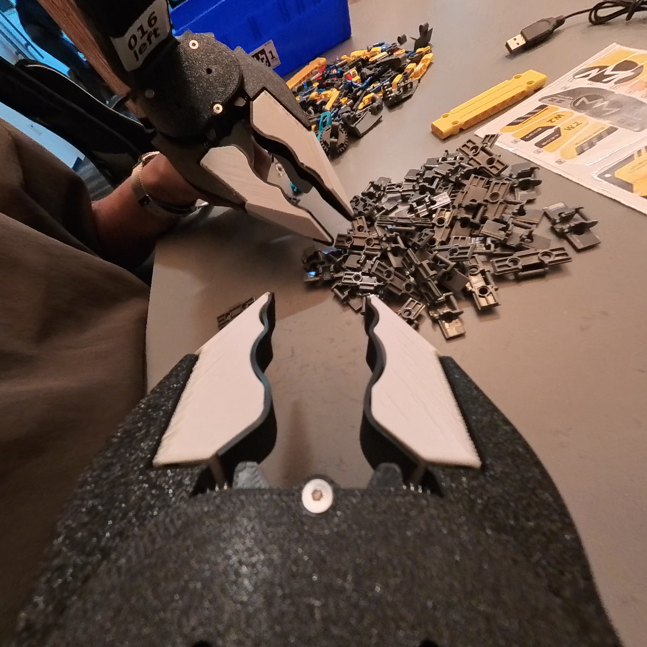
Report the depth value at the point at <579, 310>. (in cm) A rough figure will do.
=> Approx. 15 cm.
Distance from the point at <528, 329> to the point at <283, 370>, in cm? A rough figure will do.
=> Approx. 15 cm.
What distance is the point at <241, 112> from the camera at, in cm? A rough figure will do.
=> Approx. 19 cm.
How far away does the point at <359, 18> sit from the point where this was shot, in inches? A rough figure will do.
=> Approx. 18 in.
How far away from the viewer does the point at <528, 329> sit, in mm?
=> Approx. 149 mm.
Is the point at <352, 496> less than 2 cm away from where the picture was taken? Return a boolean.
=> False
